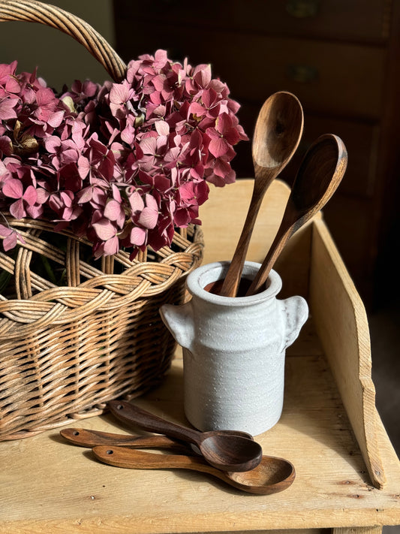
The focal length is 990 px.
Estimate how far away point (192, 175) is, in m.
0.905
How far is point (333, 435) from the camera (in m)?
0.968
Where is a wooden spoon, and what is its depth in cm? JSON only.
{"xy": [266, 167], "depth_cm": 95.6}
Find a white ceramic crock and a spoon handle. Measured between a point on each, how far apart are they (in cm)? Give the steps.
White ceramic crock: at (233, 351), depth ~ 91.6 cm
Spoon handle: at (152, 460), depth ~ 92.4 cm
Gap in the image plane ~ 12.8 cm
Depth gap = 92.4 - 91.6 = 0.8 cm
Straight-line distance = sqrt(gap in the image plane**2 + depth gap**2) = sqrt(12.8**2 + 0.8**2) = 12.8 cm
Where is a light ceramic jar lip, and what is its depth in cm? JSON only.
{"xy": [219, 273], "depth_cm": 97.9}
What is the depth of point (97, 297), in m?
0.913
